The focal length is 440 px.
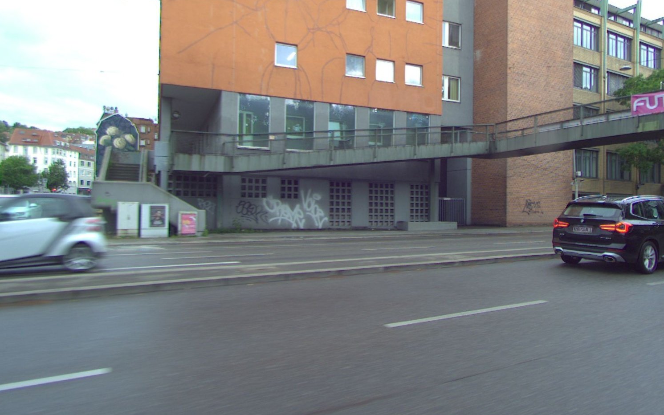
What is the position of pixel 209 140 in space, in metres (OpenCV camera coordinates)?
(-7.85, -4.12, 27.99)

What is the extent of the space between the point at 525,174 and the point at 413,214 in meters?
9.71

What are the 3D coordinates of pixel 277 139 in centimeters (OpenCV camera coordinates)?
(-309, -370, 2477)

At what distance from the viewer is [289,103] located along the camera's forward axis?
989 inches

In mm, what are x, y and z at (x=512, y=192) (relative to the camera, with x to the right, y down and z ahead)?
(12800, -1020, 30972)

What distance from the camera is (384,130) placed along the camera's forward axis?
23.6m

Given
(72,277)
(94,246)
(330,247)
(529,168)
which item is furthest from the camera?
(529,168)

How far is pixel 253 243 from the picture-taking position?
15257 mm

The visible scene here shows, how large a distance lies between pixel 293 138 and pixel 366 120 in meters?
6.97

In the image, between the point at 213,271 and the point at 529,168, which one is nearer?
the point at 213,271

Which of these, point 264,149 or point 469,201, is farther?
point 469,201

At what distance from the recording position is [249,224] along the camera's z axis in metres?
23.9

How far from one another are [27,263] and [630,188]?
53.7m

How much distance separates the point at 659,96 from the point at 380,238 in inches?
532

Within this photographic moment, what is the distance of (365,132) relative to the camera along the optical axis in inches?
1039

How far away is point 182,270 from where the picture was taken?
7.87 meters

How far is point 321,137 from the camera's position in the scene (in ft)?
84.6

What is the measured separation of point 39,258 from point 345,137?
52.9 ft

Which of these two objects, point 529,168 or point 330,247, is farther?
point 529,168

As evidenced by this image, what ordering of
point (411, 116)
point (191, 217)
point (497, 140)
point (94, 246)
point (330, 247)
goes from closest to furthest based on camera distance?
point (94, 246) < point (330, 247) < point (191, 217) < point (497, 140) < point (411, 116)

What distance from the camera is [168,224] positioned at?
22.8 metres

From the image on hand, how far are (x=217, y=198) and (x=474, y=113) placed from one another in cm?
2046

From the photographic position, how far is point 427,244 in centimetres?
1503
